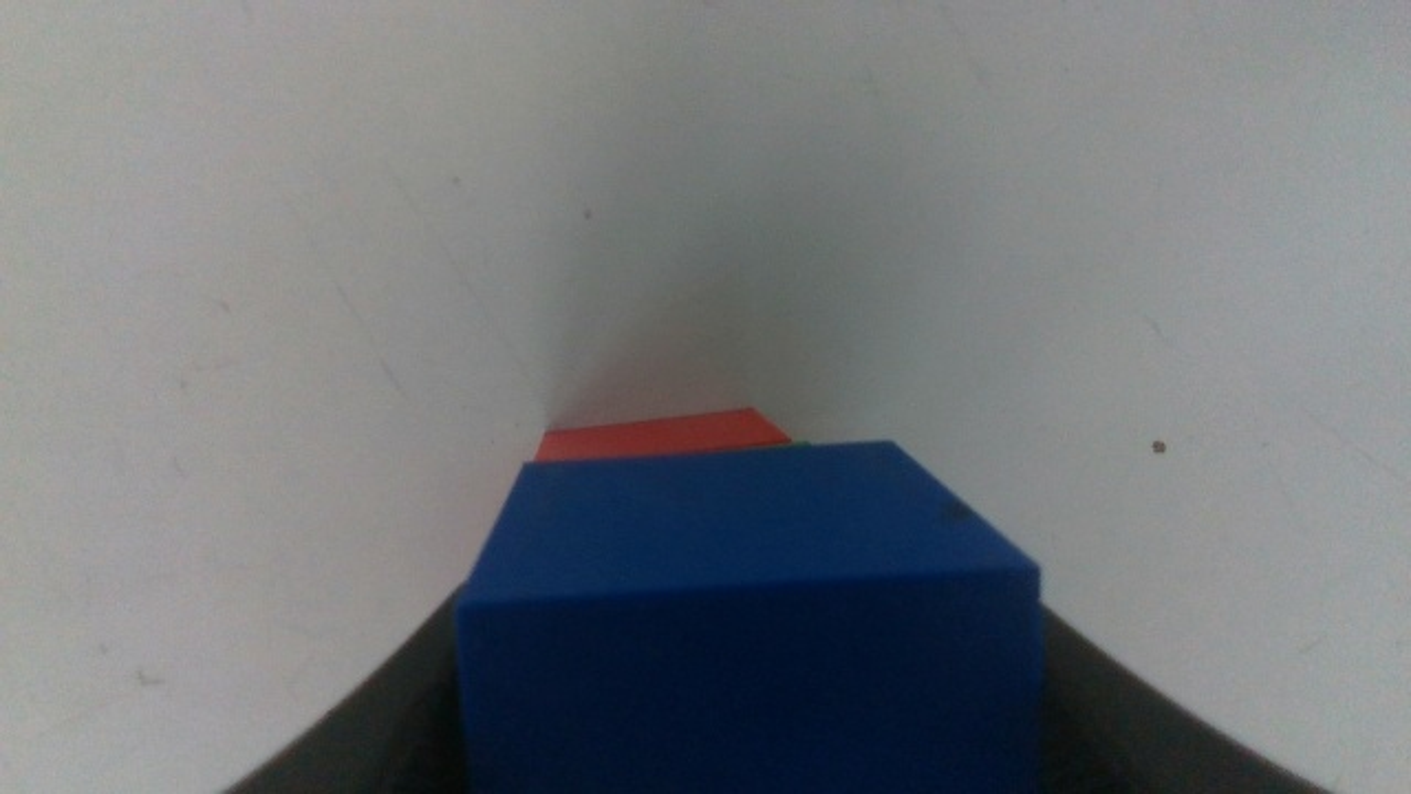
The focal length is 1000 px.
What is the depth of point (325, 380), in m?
0.22
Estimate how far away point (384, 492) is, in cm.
22.6
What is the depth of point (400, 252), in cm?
22.0
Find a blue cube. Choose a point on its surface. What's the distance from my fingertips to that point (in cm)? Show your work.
Where the fingertips would meet: pixel (737, 657), depth: about 11.9 cm
Blue cube: pixel (752, 625), depth: about 9.3 cm
Ahead = object depth - fingertip depth = 9.3 - 11.9 = -2.6 cm
Right of the fingertips: about 0.1 cm
Down from the fingertips: about -1.0 cm
Straight-line distance = sqrt(ahead^2 + right^2 + down^2) = sqrt((-2.6)^2 + 0.1^2 + (-1.0)^2) = 2.8 cm
